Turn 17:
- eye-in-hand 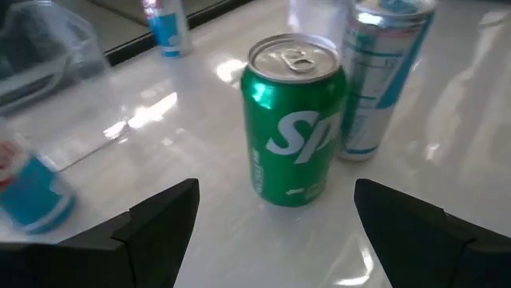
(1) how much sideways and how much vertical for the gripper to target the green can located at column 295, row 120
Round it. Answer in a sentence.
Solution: Adjust 1 cm to the right and 2 cm up.
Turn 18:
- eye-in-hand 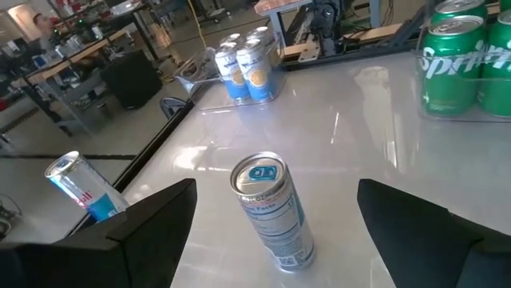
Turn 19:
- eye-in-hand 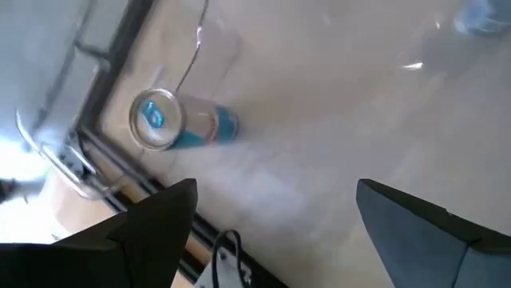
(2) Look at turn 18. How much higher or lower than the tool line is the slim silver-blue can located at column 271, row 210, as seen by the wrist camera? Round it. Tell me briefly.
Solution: A correction of 7 cm down.
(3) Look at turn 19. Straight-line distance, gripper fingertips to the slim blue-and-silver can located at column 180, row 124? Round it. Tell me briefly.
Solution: approx 13 cm
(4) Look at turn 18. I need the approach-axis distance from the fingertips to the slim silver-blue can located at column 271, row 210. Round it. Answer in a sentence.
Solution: I'd say 9 cm.
